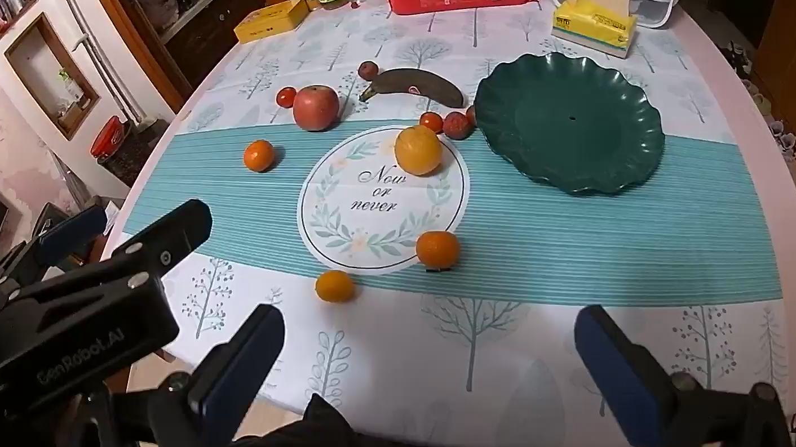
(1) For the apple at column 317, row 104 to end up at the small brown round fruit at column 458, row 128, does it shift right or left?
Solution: right
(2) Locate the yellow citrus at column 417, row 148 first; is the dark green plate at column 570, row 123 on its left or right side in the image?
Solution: right
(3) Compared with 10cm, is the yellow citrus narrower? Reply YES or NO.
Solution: YES
